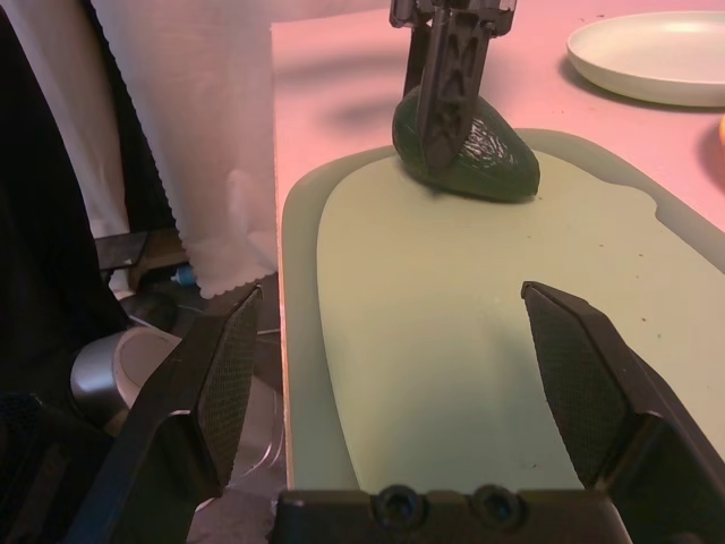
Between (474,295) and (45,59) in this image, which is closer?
(474,295)

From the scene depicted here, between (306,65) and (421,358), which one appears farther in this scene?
(306,65)

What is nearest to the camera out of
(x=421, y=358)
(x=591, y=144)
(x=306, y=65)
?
(x=421, y=358)

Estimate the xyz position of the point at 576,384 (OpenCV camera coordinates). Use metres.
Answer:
(0.048, 0.025, 0.096)

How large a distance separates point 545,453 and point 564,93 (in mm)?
296

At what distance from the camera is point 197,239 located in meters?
0.992

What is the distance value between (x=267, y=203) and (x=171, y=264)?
0.937 feet

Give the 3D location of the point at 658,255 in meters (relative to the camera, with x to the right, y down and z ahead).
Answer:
(0.138, -0.007, 0.202)

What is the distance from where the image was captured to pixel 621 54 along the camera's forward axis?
0.362 meters

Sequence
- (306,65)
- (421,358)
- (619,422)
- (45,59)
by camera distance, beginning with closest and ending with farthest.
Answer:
(619,422) < (421,358) < (306,65) < (45,59)

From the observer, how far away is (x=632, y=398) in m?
0.078

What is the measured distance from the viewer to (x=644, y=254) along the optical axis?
20.4 centimetres

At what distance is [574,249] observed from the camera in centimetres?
21.0

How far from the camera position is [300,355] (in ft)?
0.590

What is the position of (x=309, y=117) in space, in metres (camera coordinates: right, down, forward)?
(-0.036, -0.119, 0.345)

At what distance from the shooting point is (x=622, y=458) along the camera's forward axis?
8.0cm

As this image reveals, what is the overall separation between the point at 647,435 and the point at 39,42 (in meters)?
0.874

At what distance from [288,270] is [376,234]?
1.94 inches

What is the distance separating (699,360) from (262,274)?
994mm

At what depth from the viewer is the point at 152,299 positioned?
3.377 ft

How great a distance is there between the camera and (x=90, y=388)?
394mm

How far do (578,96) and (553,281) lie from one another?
8.26 inches

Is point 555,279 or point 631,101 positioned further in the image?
point 631,101
